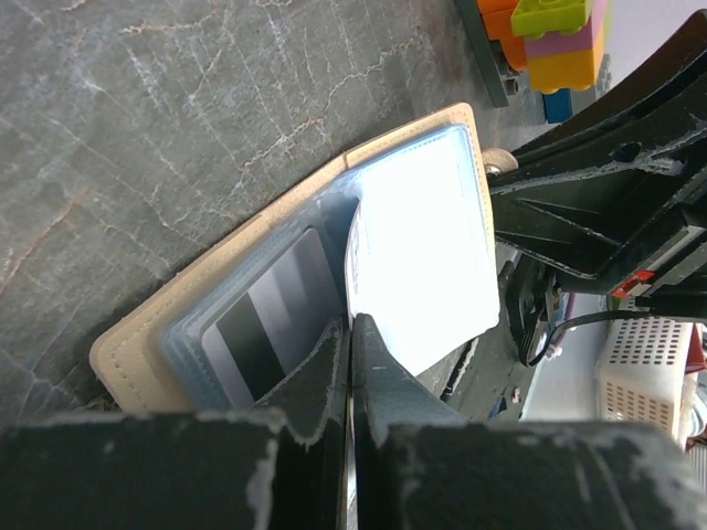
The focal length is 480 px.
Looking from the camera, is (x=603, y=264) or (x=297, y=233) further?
(x=603, y=264)

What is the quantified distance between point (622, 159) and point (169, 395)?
16.9 centimetres

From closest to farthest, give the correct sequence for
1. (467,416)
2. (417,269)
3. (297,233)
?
(297,233)
(417,269)
(467,416)

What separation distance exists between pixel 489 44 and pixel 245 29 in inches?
6.68

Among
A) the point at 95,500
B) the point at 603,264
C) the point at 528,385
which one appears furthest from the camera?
the point at 528,385

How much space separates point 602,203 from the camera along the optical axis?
20.0cm

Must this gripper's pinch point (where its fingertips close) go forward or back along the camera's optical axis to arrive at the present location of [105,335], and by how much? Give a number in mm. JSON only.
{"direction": "back", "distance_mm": 49}

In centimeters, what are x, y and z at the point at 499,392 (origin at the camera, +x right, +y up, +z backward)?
(9.9, -8.6, -32.1)

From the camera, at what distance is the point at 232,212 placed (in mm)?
128

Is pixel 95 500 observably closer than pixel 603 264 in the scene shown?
Yes

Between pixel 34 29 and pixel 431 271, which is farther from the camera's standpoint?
pixel 431 271

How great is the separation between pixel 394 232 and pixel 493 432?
14.4 cm

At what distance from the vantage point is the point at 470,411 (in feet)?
0.926

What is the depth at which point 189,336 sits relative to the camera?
0.111 m

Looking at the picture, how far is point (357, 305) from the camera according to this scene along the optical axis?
15.8 cm

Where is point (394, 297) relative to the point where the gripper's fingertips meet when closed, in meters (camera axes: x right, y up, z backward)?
(0.016, 0.007, -0.031)

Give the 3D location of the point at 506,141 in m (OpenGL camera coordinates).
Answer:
(0.102, 0.082, -0.315)

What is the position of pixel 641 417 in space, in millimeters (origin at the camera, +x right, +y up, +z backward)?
(390, -207, -637)

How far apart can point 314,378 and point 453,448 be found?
6.4 cm

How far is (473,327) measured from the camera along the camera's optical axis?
8.21 inches

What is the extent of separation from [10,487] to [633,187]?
0.214m

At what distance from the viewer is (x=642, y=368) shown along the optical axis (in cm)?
63.4

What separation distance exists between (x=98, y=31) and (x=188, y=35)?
0.073 feet

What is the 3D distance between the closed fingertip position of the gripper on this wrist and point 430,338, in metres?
0.058

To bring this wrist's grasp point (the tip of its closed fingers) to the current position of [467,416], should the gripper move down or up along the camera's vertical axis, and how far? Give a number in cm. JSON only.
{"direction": "down", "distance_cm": 7.1}

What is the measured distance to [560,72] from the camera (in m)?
0.243

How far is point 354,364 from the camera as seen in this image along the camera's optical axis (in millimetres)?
103
